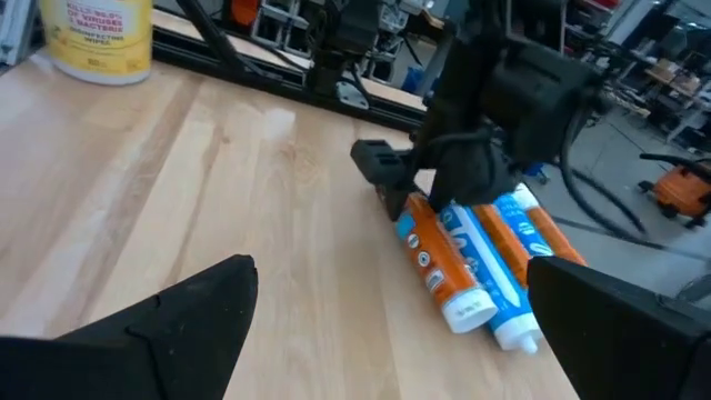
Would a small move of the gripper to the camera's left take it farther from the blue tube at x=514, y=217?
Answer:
yes
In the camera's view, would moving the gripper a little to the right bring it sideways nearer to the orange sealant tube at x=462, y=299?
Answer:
yes
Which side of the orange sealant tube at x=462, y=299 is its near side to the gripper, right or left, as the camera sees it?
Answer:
left
